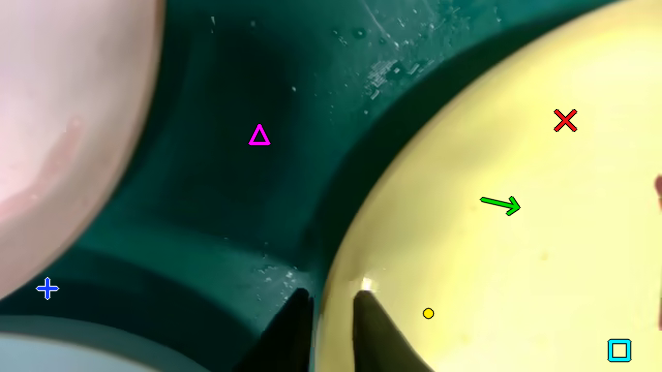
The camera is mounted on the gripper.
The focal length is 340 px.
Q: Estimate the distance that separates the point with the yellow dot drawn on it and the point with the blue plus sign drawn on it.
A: Around 117 mm, point to point.
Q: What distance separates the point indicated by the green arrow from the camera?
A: I'd say 98 mm.
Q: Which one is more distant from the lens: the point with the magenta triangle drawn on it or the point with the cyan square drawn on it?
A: That's the point with the cyan square drawn on it.
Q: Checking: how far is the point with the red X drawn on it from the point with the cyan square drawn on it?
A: The distance is about 96 mm.
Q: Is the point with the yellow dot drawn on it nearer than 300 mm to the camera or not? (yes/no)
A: yes
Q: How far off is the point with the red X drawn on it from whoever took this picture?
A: It's 91 mm away.
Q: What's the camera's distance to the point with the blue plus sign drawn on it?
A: Its depth is about 100 mm.
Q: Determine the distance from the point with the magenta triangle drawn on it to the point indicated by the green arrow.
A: Estimated: 78 mm.
